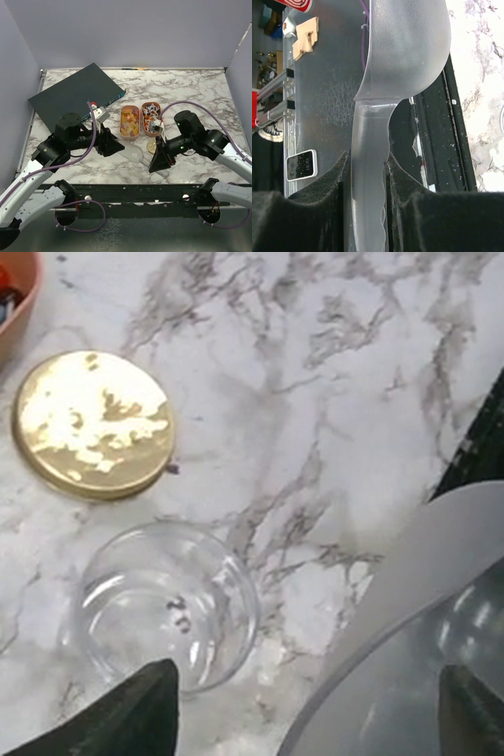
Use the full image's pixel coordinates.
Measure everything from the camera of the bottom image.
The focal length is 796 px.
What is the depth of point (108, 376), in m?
0.430
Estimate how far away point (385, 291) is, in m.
0.564
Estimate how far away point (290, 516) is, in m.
0.469
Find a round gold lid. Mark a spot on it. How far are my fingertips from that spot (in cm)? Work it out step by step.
Where the fingertips would meet: pixel (306, 682), depth ≈ 14.9 cm
Round gold lid: pixel (93, 422), depth ≈ 41.8 cm
Ahead = object depth - fingertip depth = 41.8 - 14.9 = 26.9 cm
Right of the fingertips ≈ -12.5 cm
Down from the fingertips ≈ -10.3 cm
Total distance = √(ahead² + right² + down²) = √(26.9² + (-12.5)² + (-10.3)²) = 31.4 cm
